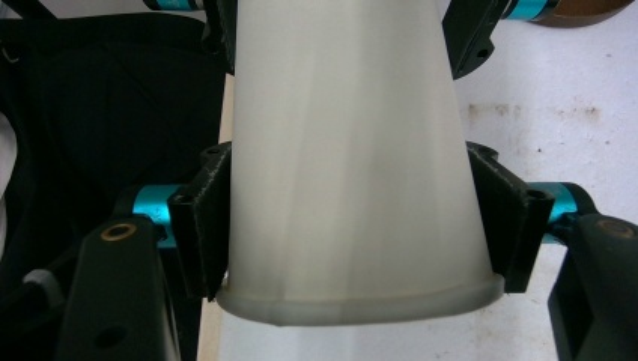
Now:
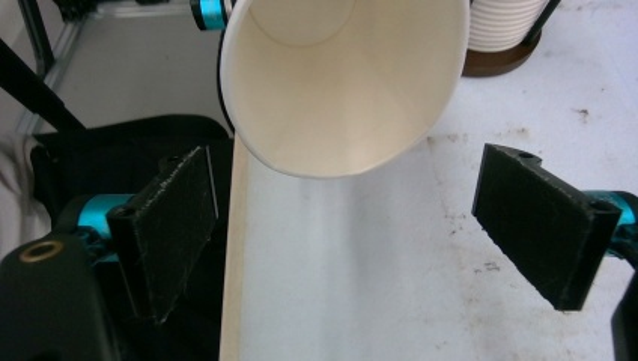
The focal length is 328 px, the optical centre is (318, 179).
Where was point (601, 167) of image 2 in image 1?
out of view
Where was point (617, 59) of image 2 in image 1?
out of view
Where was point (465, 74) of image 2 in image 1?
[537, 20]
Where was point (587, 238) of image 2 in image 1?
on the gripper
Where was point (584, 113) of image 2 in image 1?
out of view
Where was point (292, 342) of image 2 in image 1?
[279, 331]
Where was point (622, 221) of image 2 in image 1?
on the gripper
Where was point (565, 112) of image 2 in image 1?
out of view
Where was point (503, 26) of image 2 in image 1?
out of view
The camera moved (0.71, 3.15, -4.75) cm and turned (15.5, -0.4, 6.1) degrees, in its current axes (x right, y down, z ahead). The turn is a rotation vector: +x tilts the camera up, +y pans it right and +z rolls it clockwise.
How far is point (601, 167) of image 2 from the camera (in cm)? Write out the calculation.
In image 1: out of view, so can't triangulate
Depth by eye ≈ 22.6 cm
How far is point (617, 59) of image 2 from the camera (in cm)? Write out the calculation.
In image 1: out of view, so can't triangulate
Depth by eye ≈ 26.2 cm
